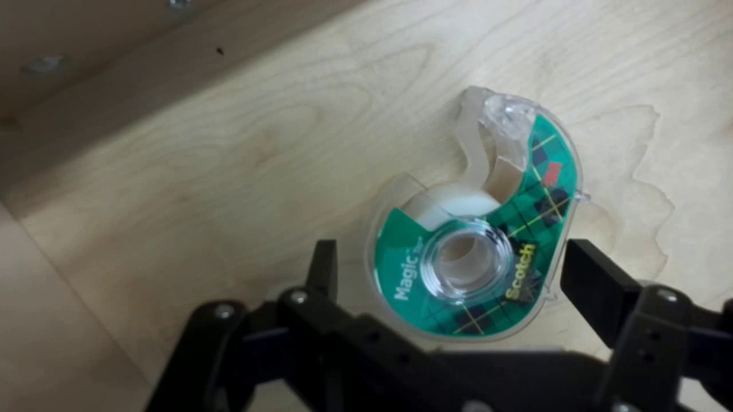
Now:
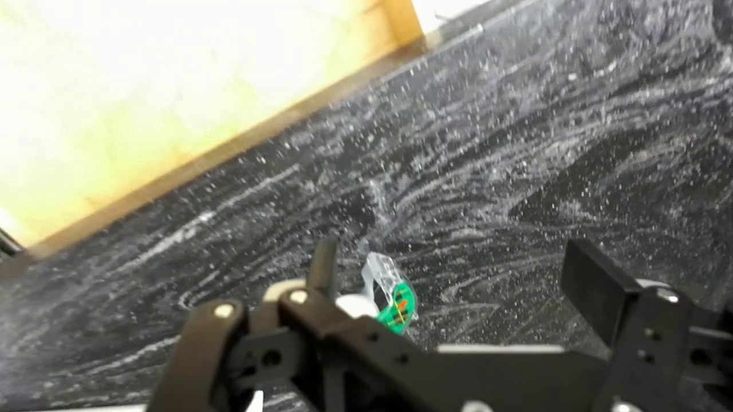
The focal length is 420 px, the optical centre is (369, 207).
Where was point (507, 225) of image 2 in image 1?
out of view
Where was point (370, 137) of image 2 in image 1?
out of view
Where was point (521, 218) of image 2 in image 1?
out of view
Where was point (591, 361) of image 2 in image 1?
on the gripper
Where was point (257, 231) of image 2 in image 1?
out of view
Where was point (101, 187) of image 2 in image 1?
out of view
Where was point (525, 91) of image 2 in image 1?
out of view
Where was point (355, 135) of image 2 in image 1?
out of view
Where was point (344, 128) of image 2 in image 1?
out of view
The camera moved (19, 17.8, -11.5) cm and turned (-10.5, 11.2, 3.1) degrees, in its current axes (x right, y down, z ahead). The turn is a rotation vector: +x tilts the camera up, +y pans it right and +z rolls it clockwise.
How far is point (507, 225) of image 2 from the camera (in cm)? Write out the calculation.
Same point in image 1: out of view, so can't triangulate
Depth by eye ≈ 33.2 cm
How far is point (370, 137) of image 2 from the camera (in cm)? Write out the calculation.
Same point in image 1: out of view, so can't triangulate
Depth by eye ≈ 26.6 cm
